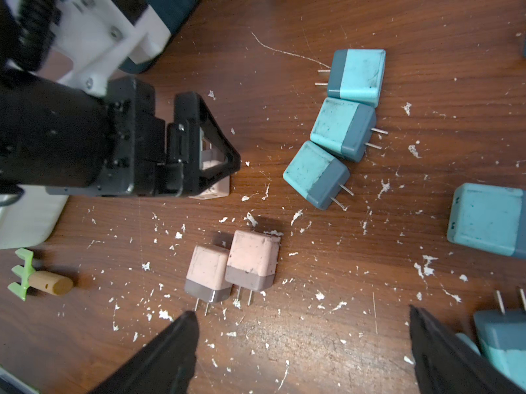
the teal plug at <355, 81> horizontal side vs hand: Right.
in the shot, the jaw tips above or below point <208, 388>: Above.
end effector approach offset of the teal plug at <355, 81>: 15.1cm.
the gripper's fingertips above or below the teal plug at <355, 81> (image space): Below.
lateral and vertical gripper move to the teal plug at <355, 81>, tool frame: Right 5.1cm and up 8.7cm.
